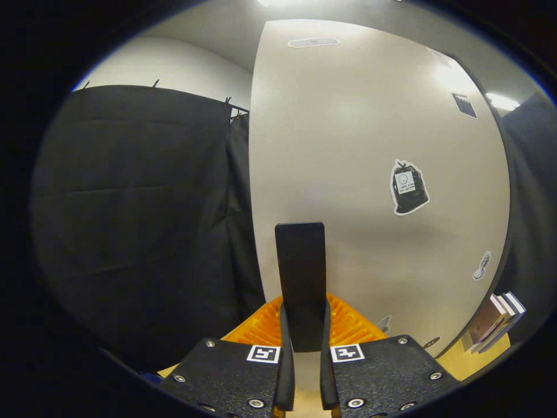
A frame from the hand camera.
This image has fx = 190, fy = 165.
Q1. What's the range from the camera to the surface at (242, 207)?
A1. Somewhere near 0.960 metres.

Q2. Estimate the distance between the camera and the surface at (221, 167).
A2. 0.927 metres, roughly.

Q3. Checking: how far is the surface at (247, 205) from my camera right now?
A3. Roughly 0.953 metres from the viewpoint.

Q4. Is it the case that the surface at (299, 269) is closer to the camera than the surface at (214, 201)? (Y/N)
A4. Y.

